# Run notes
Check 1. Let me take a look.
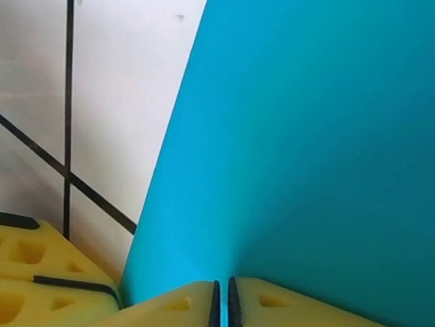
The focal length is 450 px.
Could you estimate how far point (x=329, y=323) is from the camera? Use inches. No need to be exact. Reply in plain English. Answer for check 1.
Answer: It's 3 inches away.
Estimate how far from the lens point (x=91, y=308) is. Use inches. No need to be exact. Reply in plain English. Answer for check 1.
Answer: 5 inches.
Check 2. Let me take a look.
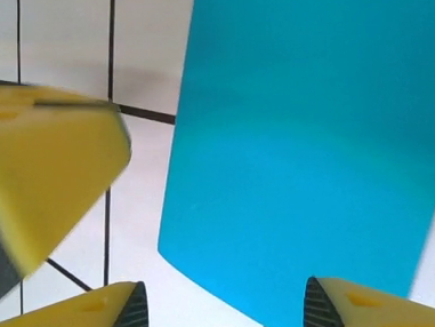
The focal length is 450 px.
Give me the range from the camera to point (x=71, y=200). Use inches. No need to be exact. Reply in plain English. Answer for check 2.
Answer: About 4 inches.
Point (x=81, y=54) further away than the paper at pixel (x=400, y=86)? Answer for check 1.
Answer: Yes
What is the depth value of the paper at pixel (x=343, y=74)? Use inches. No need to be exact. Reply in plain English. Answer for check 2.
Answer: It's about 5 inches away.
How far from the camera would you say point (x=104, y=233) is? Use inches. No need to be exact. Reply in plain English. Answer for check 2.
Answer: It's 9 inches away.
